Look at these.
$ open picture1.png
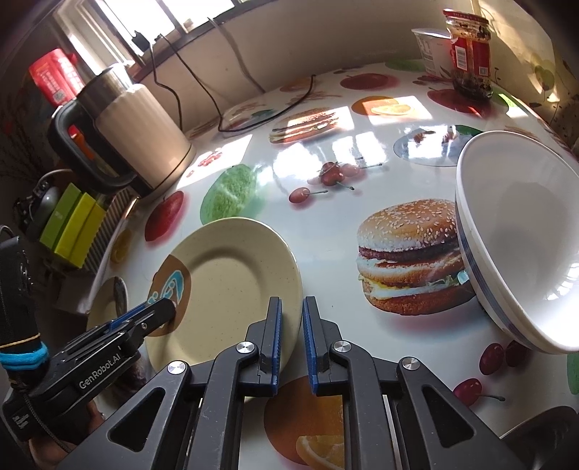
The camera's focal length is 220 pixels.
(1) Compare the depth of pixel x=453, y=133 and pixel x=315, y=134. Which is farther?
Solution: I think pixel x=315, y=134.
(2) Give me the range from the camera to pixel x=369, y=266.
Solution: 137 millimeters from the camera.
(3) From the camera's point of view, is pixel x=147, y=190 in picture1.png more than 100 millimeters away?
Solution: yes
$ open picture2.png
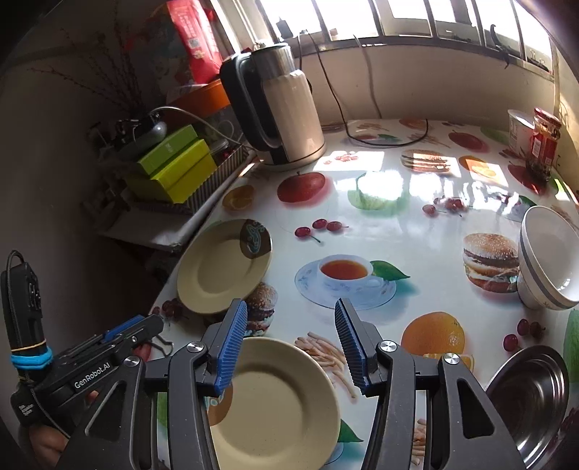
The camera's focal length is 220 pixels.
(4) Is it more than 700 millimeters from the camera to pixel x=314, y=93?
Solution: no
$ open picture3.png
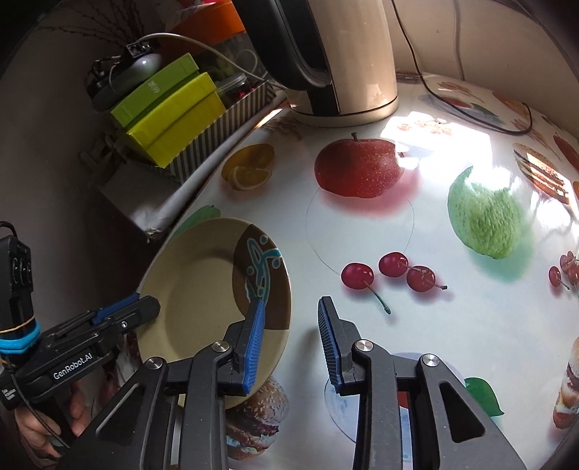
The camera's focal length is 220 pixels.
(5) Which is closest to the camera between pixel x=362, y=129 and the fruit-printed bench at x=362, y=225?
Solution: The fruit-printed bench at x=362, y=225, by the look of it.
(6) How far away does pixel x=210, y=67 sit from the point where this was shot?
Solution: Its depth is about 281 millimeters.
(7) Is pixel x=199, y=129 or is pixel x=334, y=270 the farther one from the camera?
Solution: Pixel x=199, y=129, by depth.
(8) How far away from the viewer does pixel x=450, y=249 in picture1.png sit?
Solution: The depth is 118 millimeters.
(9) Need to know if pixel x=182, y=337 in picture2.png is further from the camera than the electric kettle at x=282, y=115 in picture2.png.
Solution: no
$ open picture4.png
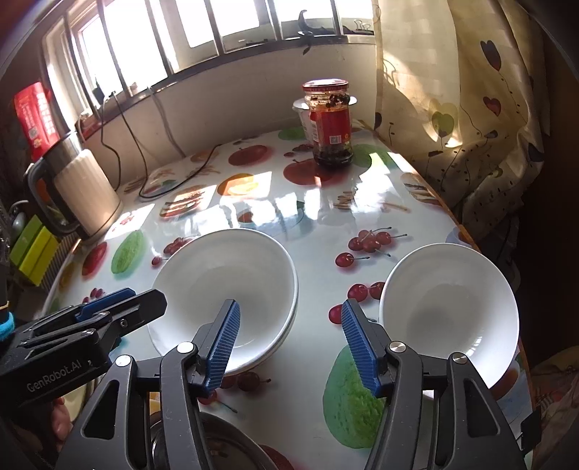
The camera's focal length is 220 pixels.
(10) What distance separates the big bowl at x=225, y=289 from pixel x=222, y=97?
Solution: Roughly 488 millimeters in a straight line.
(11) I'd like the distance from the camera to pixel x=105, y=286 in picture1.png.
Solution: Depth: 230 millimeters.
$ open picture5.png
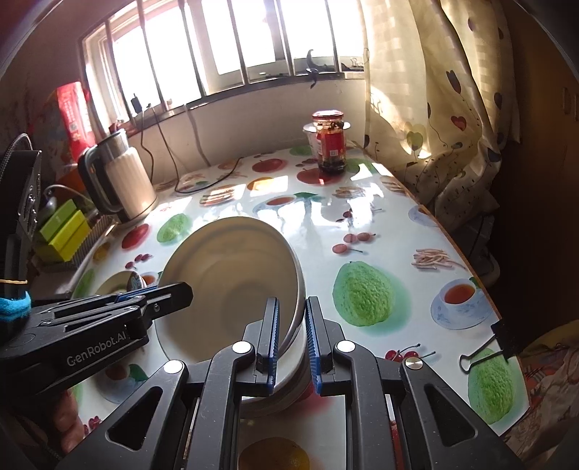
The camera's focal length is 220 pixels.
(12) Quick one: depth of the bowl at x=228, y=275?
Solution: It's 171 millimeters away.
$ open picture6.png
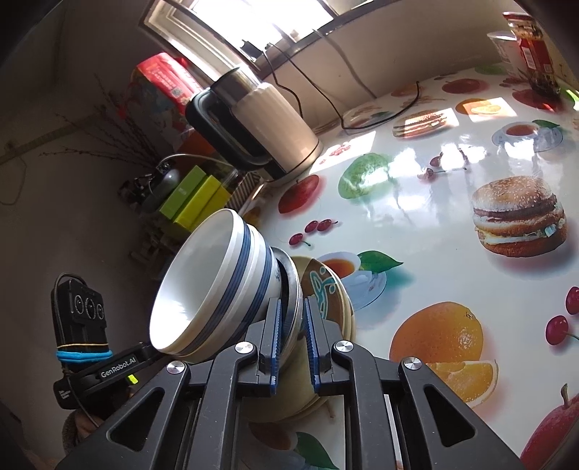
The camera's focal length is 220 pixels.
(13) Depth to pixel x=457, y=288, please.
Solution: Roughly 118 millimeters.
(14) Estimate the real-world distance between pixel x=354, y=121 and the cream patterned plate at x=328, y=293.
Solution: That's roughly 401 millimeters.
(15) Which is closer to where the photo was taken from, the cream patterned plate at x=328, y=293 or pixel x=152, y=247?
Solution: The closer one is the cream patterned plate at x=328, y=293.
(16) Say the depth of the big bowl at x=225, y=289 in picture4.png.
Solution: Its depth is about 166 millimeters.
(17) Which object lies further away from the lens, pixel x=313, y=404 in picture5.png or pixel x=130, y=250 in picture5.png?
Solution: The more distant is pixel x=130, y=250 in picture5.png.
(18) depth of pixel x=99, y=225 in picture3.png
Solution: The depth is 680 millimeters.
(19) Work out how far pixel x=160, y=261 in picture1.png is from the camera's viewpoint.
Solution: Its depth is about 227 millimeters.
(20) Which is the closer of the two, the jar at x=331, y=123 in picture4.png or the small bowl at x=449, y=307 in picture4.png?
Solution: The small bowl is the nearer one.
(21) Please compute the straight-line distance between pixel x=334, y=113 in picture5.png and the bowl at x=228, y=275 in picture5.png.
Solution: Looks like 386 millimeters.
